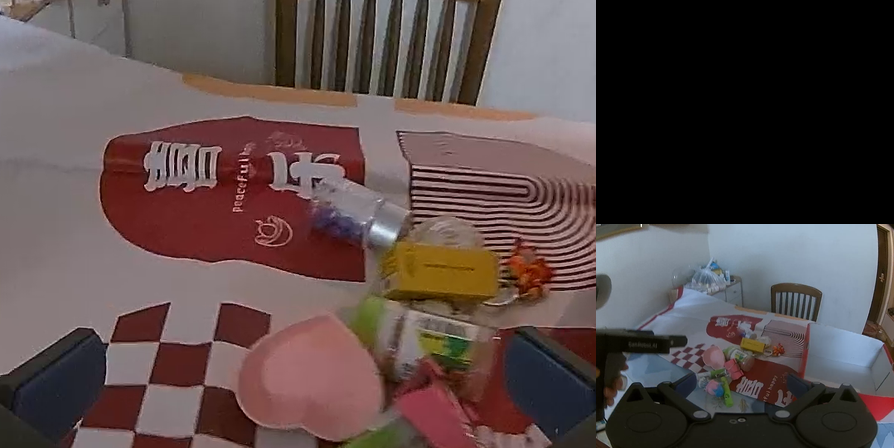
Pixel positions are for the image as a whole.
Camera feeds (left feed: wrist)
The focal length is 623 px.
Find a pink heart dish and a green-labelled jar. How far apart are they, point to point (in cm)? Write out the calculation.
Pink heart dish: at (310, 386), depth ~ 31.4 cm
Green-labelled jar: at (417, 331), depth ~ 32.8 cm
Difference in the image plane ~ 6.4 cm
Depth difference = 32.8 - 31.4 = 1.4 cm
Total distance = sqrt(difference in the image plane**2 + depth difference**2) = sqrt(6.4**2 + 1.4**2) = 6.6 cm
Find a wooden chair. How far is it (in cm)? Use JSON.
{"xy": [387, 25], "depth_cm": 124.5}
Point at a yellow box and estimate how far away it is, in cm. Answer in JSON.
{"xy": [438, 269], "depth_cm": 37.6}
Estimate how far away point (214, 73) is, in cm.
132.2
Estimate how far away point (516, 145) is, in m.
0.587
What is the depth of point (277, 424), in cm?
30.9
